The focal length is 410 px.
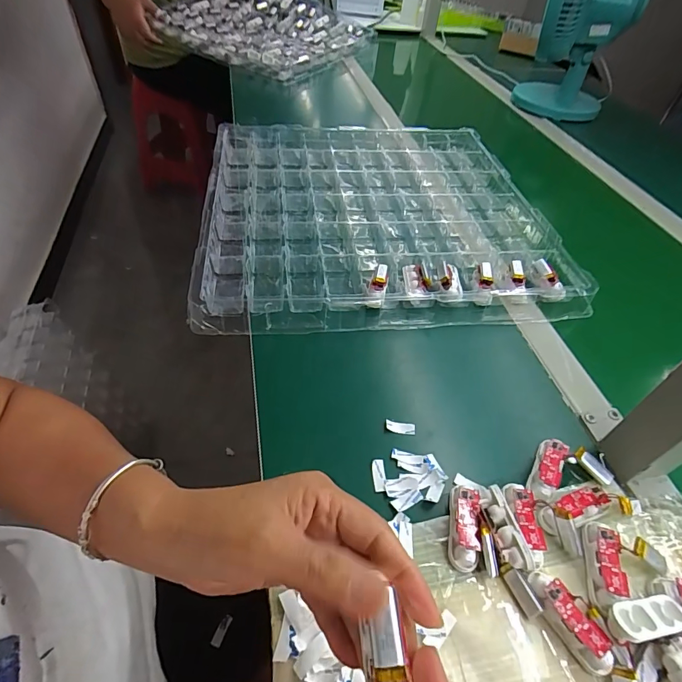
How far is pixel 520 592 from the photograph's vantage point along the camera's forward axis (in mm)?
287

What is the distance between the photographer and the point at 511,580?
0.291 m

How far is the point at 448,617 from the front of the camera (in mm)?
278

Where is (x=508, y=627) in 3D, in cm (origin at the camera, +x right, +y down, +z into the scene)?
(11.2, 19.2, 27.6)

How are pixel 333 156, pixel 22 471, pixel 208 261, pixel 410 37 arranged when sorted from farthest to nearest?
pixel 410 37 > pixel 333 156 > pixel 208 261 > pixel 22 471

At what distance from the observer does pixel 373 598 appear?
174mm

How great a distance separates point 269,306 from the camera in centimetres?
45.6

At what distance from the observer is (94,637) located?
0.310m

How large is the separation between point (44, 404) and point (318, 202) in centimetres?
43.8

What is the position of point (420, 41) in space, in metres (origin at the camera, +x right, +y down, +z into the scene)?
(0.276, -1.035, 1.426)

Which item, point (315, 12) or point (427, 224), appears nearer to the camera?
point (427, 224)

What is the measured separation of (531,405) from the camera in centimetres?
40.3

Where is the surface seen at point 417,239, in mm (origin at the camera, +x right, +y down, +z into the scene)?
(106, -140, 570)

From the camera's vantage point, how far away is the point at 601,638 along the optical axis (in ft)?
0.856

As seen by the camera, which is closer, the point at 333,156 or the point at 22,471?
the point at 22,471

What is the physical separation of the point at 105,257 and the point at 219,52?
3.309ft

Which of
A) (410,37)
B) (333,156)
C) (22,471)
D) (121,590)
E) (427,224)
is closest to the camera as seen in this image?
(22,471)

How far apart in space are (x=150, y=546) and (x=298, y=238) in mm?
433

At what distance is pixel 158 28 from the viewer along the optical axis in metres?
1.077

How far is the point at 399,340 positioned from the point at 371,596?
302mm

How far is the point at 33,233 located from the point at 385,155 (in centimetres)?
176.6

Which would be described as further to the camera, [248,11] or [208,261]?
[248,11]

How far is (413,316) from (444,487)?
0.194 metres
